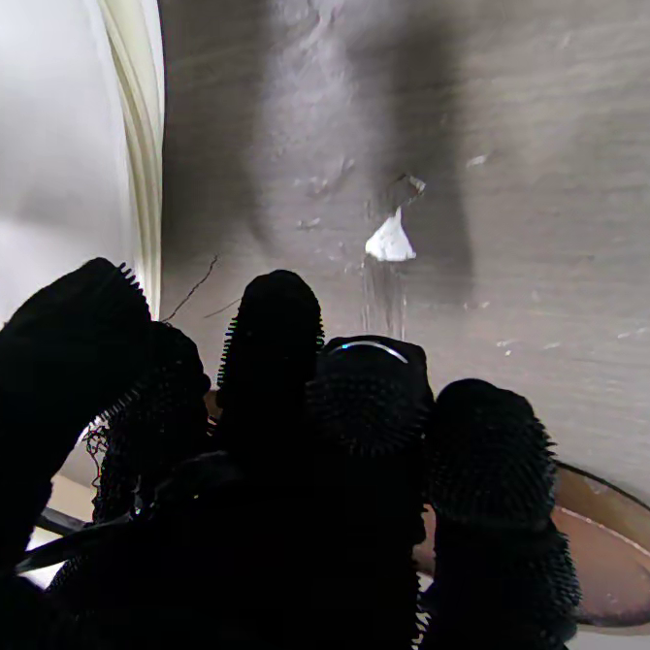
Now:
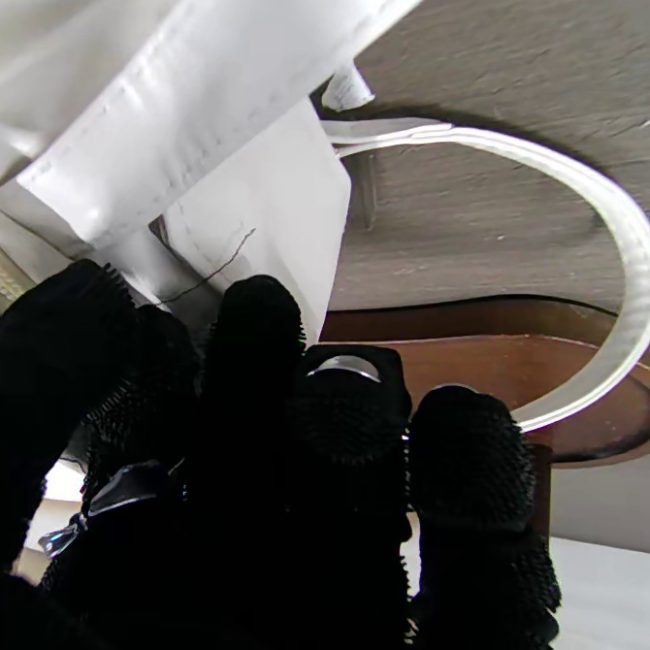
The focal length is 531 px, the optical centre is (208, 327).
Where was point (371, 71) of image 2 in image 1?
[421, 235]
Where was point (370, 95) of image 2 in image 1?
[416, 255]
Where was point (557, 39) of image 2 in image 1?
[606, 251]
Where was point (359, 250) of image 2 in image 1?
hidden
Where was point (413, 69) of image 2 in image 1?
[462, 243]
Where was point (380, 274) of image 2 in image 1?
hidden
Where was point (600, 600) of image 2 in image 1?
out of view
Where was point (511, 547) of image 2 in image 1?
on the gripper
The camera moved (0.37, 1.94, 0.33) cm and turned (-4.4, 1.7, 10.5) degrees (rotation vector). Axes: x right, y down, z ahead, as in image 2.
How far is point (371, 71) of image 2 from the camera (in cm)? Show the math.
In image 1: (421, 235)
Lens distortion: small
Without the rotation = (421, 235) rotated by (4.4, -1.7, -10.5) degrees = (383, 157)
Shift in y = 157 - 71 = 86 px
Pixels from centre = 157 - 327 = -170 px
Depth = (focal length * move down - pixels from centre * move ahead) / shift = (531 * 1.94 - (-170) * 0.33) / 86 = (1030.14 - (-56.1)) / 86 = 1086.24 / 86 = 12.6 cm
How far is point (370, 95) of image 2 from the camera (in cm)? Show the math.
In image 1: (416, 255)
Lens distortion: small
Without the rotation = (416, 255) rotated by (4.4, -1.7, -10.5) degrees = (381, 178)
Shift in y = 178 - 95 = 83 px
Pixels from centre = 178 - 327 = -149 px
Depth = (focal length * move down - pixels from centre * move ahead) / shift = (531 * 1.94 - (-149) * 0.33) / 83 = (1030.14 - (-49.17)) / 83 = 1079.31 / 83 = 13.0 cm
